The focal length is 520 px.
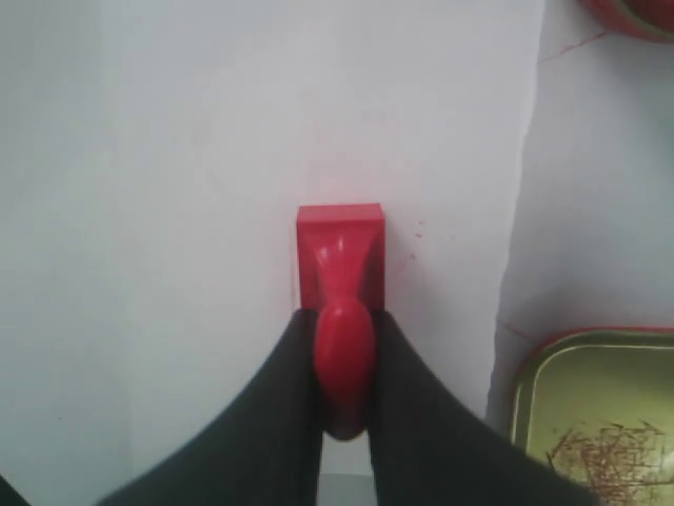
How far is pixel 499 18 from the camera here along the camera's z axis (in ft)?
0.512

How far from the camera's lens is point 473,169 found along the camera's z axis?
168 mm

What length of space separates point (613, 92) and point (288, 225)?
0.110 m

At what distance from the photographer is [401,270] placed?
0.177 meters

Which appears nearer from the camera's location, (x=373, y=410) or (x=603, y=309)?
(x=373, y=410)

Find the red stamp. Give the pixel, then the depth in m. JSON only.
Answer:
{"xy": [339, 265], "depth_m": 0.107}

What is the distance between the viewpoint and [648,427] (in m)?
0.183

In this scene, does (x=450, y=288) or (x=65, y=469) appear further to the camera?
(x=65, y=469)

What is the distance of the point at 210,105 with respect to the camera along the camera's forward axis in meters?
0.171

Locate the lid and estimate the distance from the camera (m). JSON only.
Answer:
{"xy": [595, 423], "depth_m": 0.184}

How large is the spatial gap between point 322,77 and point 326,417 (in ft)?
0.348

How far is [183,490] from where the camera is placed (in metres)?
0.063

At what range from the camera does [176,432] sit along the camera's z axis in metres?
0.201

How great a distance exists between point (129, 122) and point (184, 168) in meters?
0.023

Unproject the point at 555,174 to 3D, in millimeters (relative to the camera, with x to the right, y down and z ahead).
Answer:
(70, -18, 166)

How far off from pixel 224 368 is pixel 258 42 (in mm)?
115

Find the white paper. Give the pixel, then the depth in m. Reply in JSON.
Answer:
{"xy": [264, 127], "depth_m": 0.170}

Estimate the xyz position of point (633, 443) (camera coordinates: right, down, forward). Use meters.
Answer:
(0.105, 0.075, 0.185)

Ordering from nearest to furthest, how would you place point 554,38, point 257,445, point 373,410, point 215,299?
point 257,445, point 373,410, point 554,38, point 215,299

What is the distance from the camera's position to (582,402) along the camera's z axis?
18.2 centimetres
